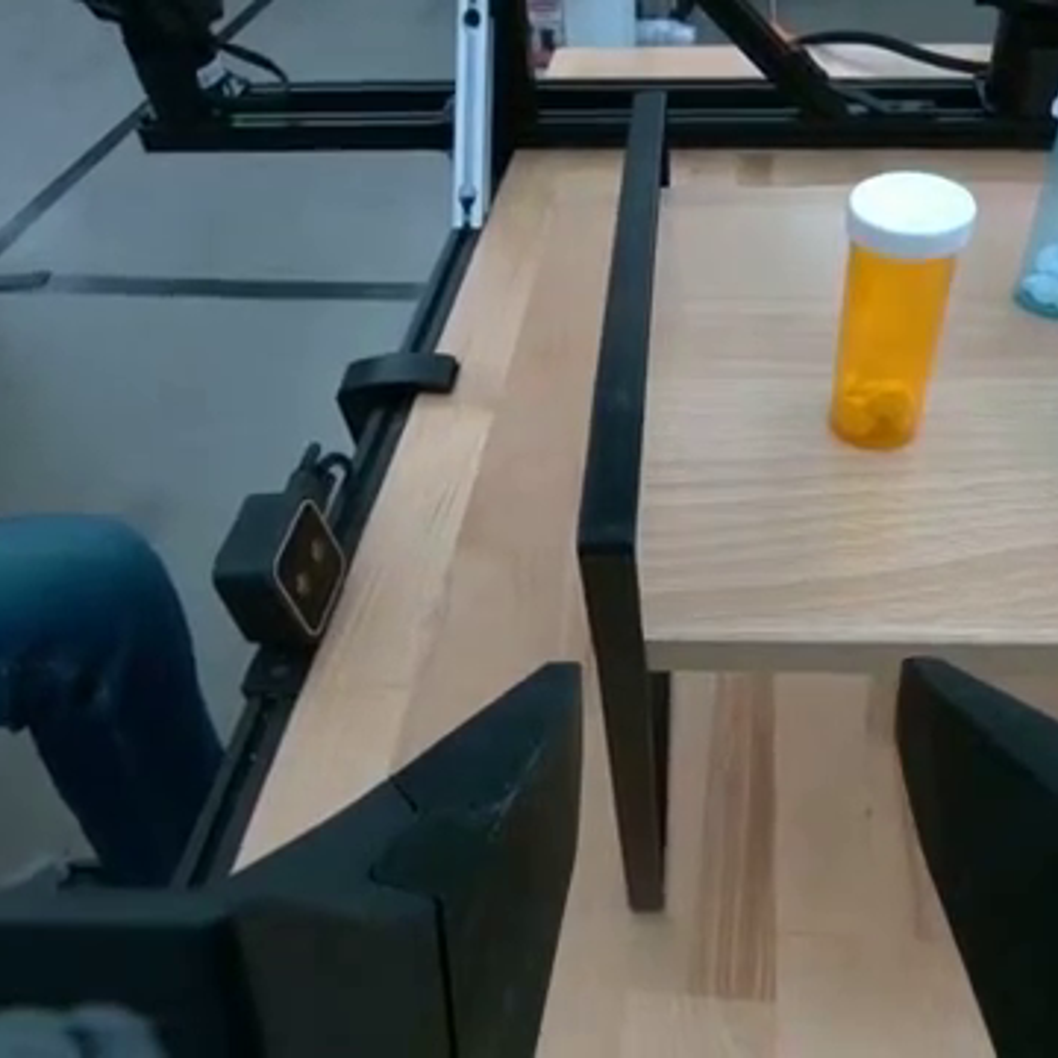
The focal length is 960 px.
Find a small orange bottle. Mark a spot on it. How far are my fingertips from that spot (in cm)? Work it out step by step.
Where the fingertips would meet: at (742, 694), depth ≈ 10.9 cm
Small orange bottle: at (909, 207), depth ≈ 20.0 cm
Forward = object depth - fingertip depth = 20.0 - 10.9 = 9.1 cm
Right of the fingertips ≈ 4.4 cm
Down from the fingertips ≈ -8.7 cm
Straight-line distance = √(forward² + right² + down²) = √(9.1² + 4.4² + (-8.7)²) = 13.3 cm
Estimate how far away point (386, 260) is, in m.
2.093
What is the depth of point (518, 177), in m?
0.648
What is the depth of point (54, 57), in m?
3.041
